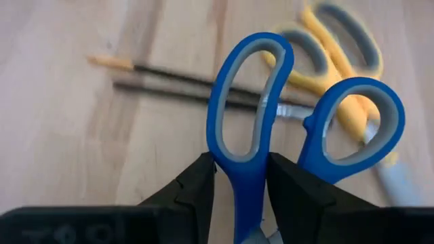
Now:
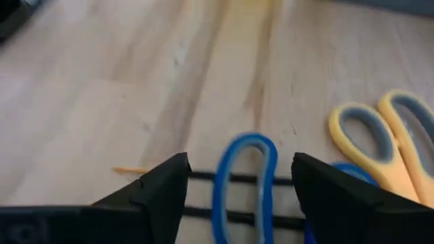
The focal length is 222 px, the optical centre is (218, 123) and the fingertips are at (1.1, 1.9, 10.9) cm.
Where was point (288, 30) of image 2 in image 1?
out of view
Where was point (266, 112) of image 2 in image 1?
[228, 23]
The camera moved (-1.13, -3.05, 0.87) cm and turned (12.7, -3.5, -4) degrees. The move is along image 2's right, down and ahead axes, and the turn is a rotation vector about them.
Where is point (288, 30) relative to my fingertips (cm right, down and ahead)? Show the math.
In image 1: out of view, so can't triangulate
Depth ≈ 21.4 cm
Right of the camera = (x − centre x) × depth / focal length = (288 − 218) × 21.4 / 222 = 6.7 cm
Down from the camera = (y − centre y) × depth / focal length = (30 − 123) × 21.4 / 222 = -9.0 cm
Offset = (right, down, depth) − fingertips = (6.7, -9.0, 21.4) − (1.1, 1.9, 10.9) = (5.6, -10.9, 10.5) cm
If I closed now, would that point be between the fingertips? no
